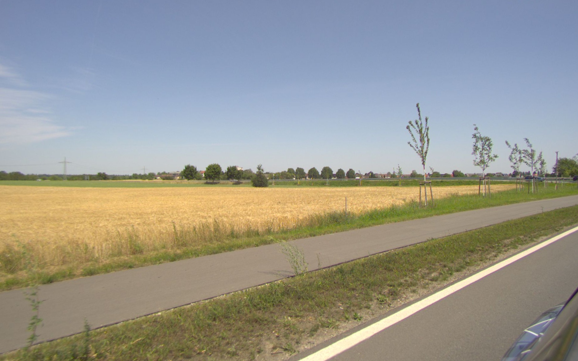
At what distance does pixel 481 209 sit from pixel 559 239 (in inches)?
455

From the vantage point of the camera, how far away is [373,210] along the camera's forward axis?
15710 mm

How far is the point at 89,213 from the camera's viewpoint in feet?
58.1

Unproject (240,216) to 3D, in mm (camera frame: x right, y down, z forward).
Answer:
(-2106, 1501, 13454)

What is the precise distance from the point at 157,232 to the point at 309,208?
8464 mm

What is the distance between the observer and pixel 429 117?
784 inches

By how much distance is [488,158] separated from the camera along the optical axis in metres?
26.0

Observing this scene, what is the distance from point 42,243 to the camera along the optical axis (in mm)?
7880

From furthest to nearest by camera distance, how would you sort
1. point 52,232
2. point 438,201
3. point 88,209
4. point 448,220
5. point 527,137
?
point 527,137 → point 438,201 → point 88,209 → point 448,220 → point 52,232

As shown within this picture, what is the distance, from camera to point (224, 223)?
11.3 meters

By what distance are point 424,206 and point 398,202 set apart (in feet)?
4.89

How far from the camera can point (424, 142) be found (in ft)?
66.1

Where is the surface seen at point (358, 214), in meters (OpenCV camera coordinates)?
(3.42, 1.62, 15.51)

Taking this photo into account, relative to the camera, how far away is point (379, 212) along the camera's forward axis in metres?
15.5

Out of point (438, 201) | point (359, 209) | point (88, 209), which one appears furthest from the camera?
point (438, 201)

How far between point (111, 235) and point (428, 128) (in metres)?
19.6

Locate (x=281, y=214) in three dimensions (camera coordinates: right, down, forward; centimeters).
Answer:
(-32, 135, 1307)

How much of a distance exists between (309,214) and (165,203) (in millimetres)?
14655

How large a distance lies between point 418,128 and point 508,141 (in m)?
28.6

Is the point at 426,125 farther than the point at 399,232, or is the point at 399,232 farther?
the point at 426,125

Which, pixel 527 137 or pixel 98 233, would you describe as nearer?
pixel 98 233

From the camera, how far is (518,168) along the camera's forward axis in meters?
40.6

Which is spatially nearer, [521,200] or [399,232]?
[399,232]
